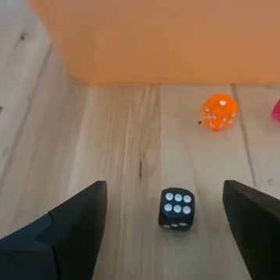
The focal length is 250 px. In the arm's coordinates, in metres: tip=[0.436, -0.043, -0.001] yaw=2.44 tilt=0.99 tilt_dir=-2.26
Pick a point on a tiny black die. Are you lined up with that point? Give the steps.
Tiny black die: at (176, 208)
Going straight down, the gripper lands at: (168, 186)
Error right in the picture ≈ 0.002 m
Error up in the picture ≈ -0.010 m
Picture right, in the arm's axes = (cos(yaw), sin(yaw)) = (cos(2.44), sin(2.44)) = (-0.764, 0.645)
Picture up, in the arm's axes = (-sin(yaw), cos(yaw)) = (-0.645, -0.764)
Move = error right × picture right + error up × picture up = 0.002 × (-0.764, 0.645) + (-0.010) × (-0.645, -0.764) = (0.005, 0.009) m
Target = tip + move = (0.436, -0.043) + (0.005, 0.009) = (0.441, -0.034) m
Distance to move = √(0.005² + 0.009²) = 0.010 m
Lined up (within 0.02 m)? 0.010 < 0.02, so yes
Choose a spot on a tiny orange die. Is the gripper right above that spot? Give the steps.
Tiny orange die: at (219, 111)
Going straight down, the gripper lands at: (168, 186)
Error right in the picture ≈ 0.028 m
Error up in the picture ≈ 0.040 m
Picture right, in the arm's axes = (cos(yaw), sin(yaw)) = (cos(2.44), sin(2.44)) = (-0.764, 0.645)
Picture up, in the arm's axes = (-sin(yaw), cos(yaw)) = (-0.645, -0.764)
Move = error right × picture right + error up × picture up = 0.028 × (-0.764, 0.645) + 0.040 × (-0.645, -0.764) = (-0.047, -0.013) m
Target = tip + move = (0.436, -0.043) + (-0.047, -0.013) = (0.389, -0.056) m
Distance to move = √((-0.047)² + (-0.013)²) = 0.049 m
Lined up (within 0.02 m)? 0.049 ≥ 0.02, so no
